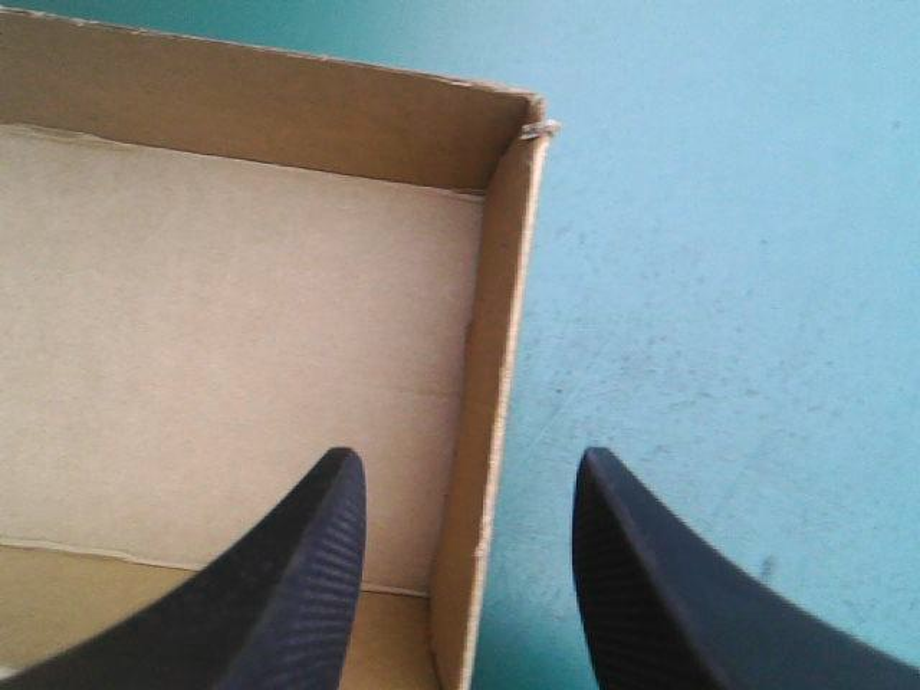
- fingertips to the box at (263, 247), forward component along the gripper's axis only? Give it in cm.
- ~18.8 cm
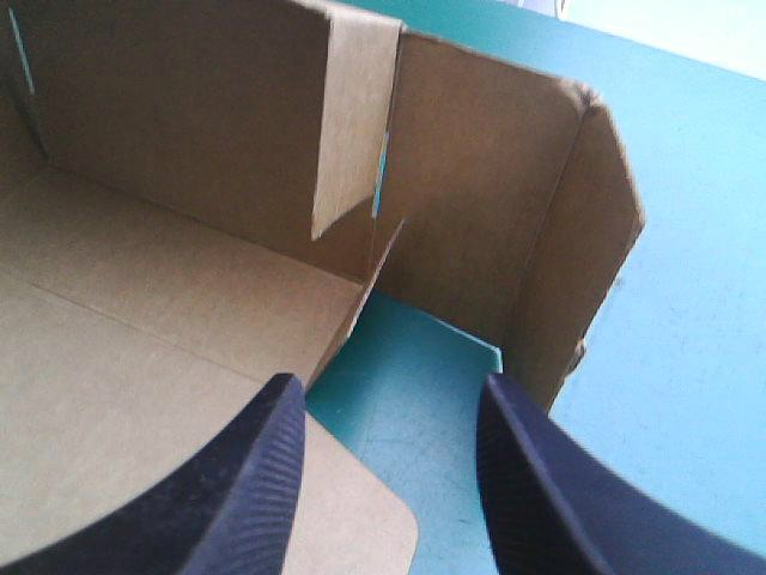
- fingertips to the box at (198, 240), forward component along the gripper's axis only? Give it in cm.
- ~31.2 cm
